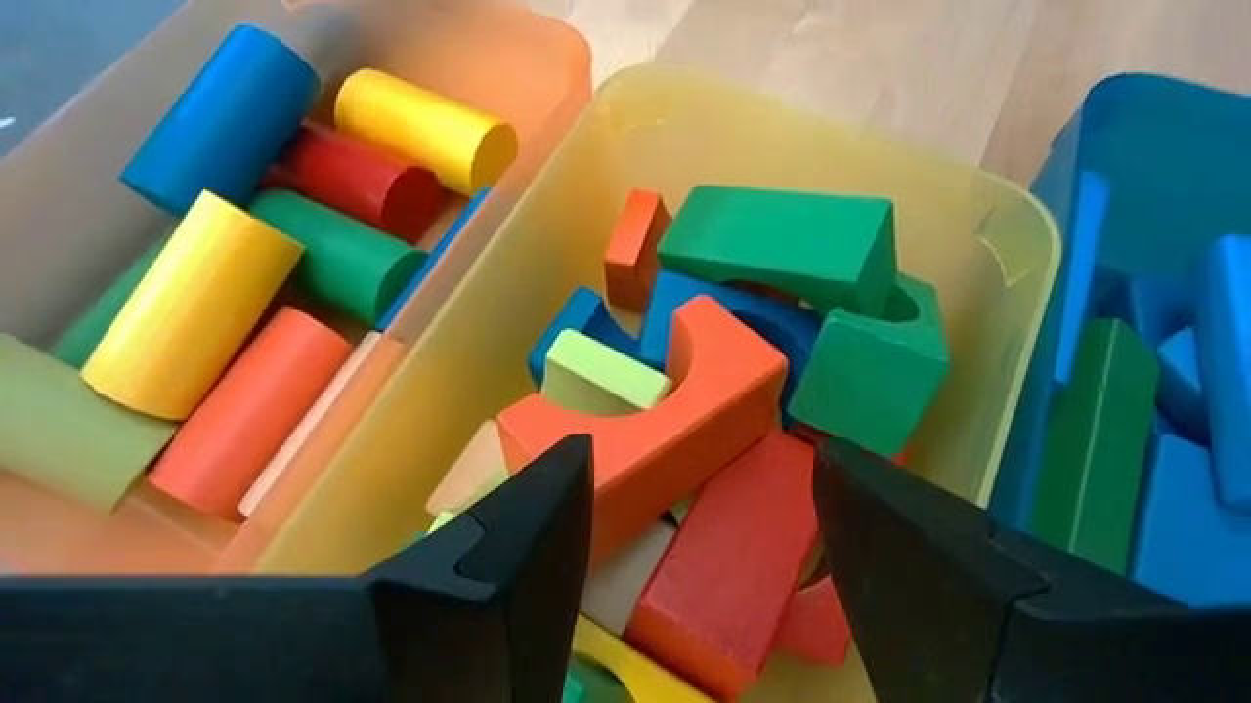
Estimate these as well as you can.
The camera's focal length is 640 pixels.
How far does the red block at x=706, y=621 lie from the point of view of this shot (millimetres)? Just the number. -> 140
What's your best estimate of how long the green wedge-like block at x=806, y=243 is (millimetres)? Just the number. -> 64
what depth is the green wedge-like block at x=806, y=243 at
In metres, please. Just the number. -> 0.165
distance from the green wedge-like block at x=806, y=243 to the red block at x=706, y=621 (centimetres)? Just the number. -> 9.7
